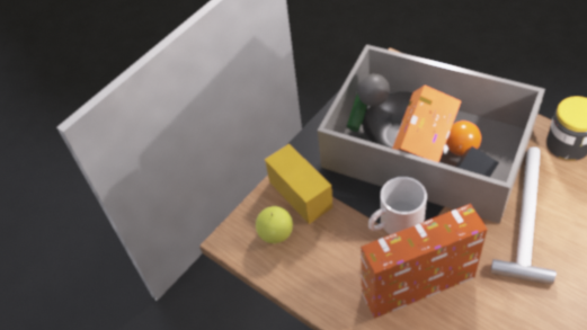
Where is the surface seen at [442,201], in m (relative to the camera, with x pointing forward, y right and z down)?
(1.343, 0.294, 0.071)

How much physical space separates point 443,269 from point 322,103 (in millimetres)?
1293

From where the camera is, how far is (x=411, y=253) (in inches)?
43.51

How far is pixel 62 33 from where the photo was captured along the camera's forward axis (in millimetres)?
2755

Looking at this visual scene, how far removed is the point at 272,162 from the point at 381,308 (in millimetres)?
364

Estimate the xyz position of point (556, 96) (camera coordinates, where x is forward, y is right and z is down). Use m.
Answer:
(2.316, 0.893, -0.233)

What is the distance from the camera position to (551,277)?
3.983ft

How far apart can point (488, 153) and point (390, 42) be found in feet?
3.98

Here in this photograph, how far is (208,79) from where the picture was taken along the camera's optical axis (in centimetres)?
169.2

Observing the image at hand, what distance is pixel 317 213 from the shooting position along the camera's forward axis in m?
1.35

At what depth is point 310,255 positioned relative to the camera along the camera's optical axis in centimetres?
131.5

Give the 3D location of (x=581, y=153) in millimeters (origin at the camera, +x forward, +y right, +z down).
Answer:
(1371, 582, -23)

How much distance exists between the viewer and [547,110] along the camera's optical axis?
2281mm

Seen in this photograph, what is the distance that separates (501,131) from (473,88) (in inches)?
4.46

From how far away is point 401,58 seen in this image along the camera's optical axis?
4.769ft

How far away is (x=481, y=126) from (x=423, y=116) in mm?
229

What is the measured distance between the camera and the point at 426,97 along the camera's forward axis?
1.30m
